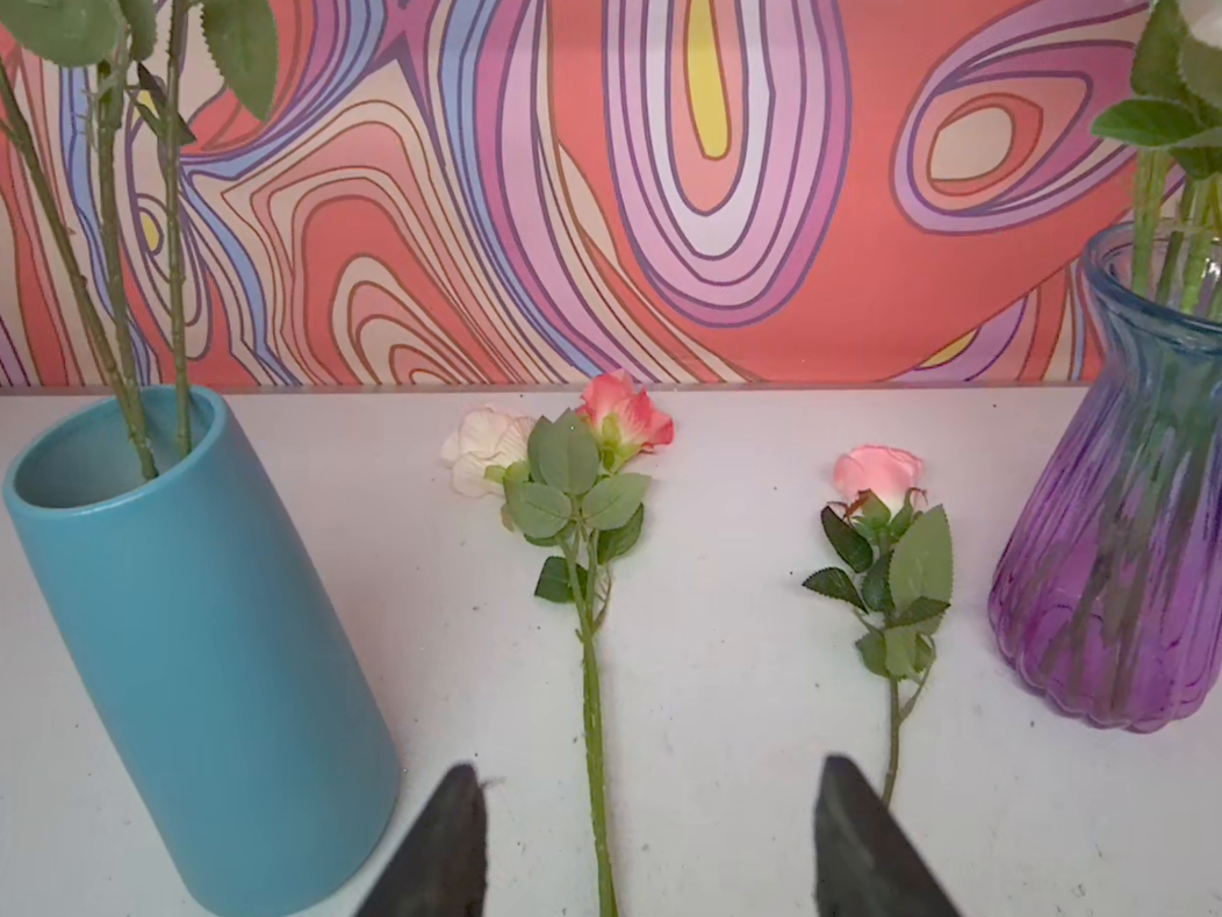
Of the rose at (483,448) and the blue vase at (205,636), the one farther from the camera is the rose.
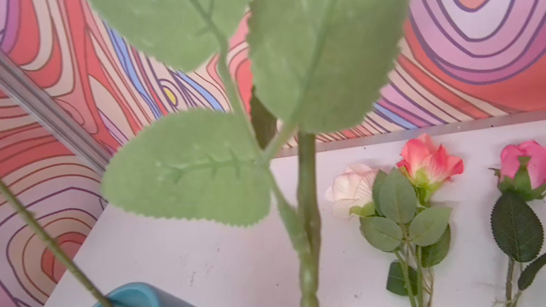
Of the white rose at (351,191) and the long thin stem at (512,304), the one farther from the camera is the white rose.
